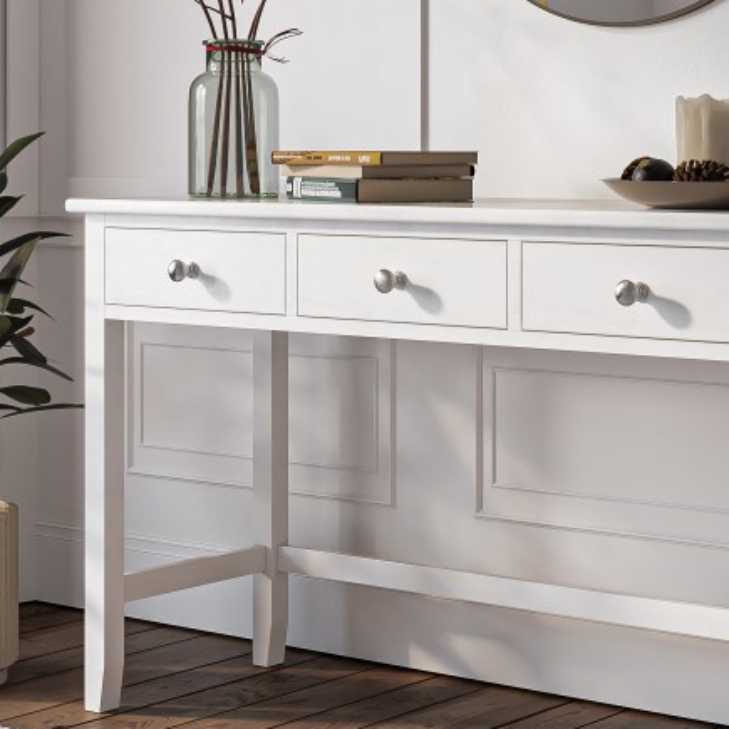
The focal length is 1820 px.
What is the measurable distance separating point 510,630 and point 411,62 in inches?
42.3

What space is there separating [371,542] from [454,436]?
0.29 metres

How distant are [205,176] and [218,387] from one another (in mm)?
696

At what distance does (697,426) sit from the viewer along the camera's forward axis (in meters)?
3.08

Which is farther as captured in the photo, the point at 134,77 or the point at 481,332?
the point at 134,77

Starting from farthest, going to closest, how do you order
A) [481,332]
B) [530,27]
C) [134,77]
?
[134,77]
[530,27]
[481,332]

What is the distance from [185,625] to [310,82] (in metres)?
1.15

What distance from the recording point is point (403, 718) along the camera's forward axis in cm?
315

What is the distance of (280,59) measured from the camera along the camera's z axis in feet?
11.8

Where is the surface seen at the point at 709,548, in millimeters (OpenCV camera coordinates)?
(584, 312, 3078)

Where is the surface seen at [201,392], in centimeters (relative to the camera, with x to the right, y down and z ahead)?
(-34, 6, 380)

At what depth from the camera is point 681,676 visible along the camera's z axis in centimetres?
313

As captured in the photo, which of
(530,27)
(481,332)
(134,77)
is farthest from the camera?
(134,77)

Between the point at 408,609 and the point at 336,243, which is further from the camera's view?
the point at 408,609

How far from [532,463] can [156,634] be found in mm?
945

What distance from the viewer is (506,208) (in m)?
2.63

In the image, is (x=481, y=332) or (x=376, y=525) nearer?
(x=481, y=332)

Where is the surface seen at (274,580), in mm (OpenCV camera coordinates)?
(-172, 412, 3502)

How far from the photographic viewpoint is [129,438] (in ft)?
12.9

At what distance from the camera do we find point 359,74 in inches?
138

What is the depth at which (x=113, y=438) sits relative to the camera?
3.18 metres

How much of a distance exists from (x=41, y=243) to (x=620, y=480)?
1530 mm

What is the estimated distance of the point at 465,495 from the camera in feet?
11.1
